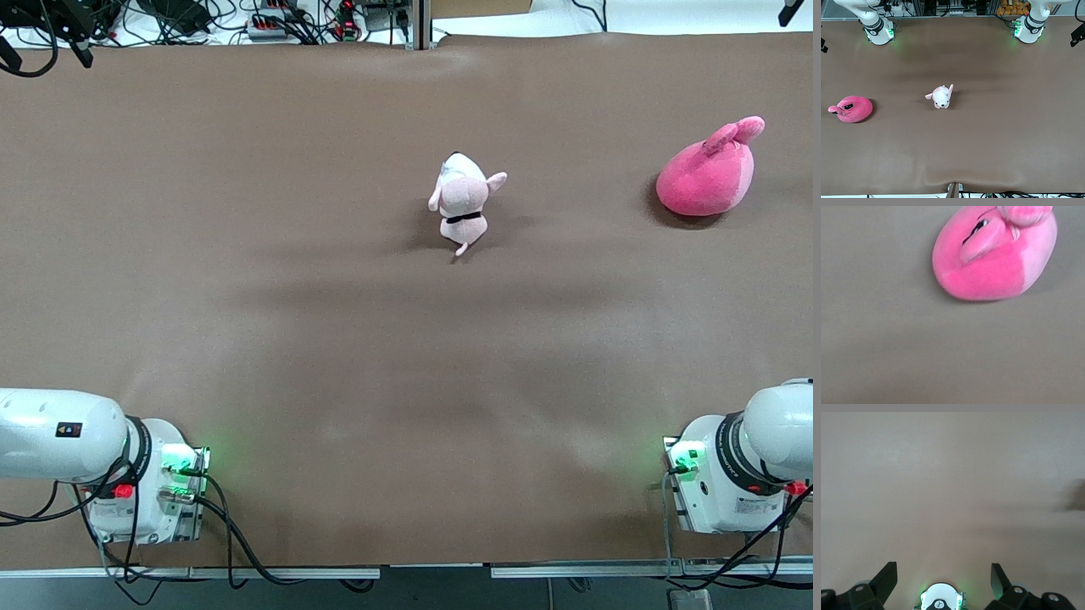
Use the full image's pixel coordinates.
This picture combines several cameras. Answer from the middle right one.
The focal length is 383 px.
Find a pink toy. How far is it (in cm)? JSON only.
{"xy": [994, 253], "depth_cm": 49.7}
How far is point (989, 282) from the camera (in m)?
0.53
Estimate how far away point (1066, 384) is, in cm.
67.8
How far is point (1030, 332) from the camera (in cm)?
66.0
